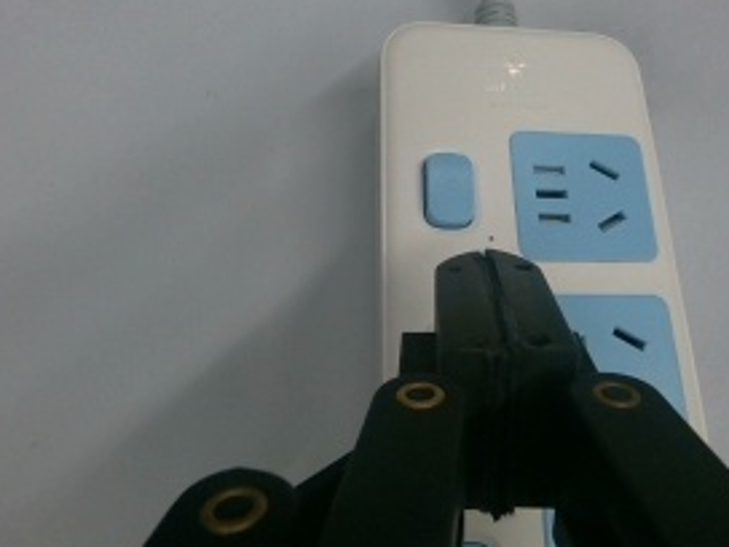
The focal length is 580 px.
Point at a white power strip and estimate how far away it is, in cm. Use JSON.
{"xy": [532, 223], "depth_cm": 13.7}
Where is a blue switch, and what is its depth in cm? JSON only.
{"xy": [451, 189], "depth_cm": 13.6}
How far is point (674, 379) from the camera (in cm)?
13.0
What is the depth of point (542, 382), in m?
0.08
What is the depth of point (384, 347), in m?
0.12
